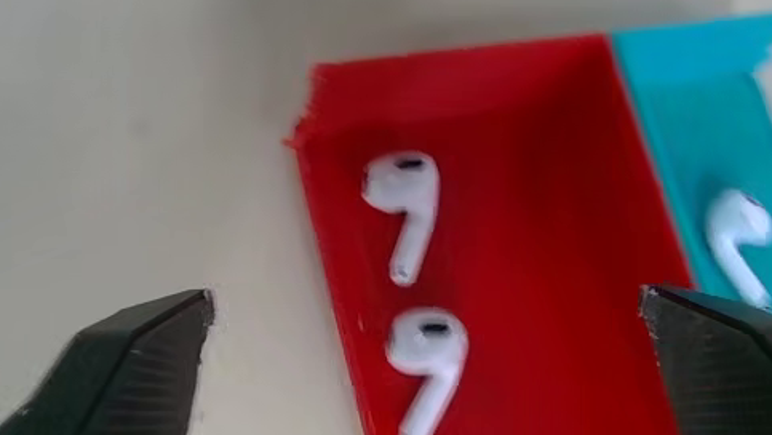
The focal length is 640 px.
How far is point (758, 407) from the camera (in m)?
0.073
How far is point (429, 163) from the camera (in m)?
0.175
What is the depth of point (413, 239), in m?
0.171
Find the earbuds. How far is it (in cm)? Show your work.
Position in the image: (403, 205)
Endpoints: (401, 152), (401, 285)
Apparent span = 285 - 152 = 133 px
Real span ≈ 3.7 cm
Distance = focal length * real span / apparent span = 640 * 3.7 / 133 = 17.8 cm
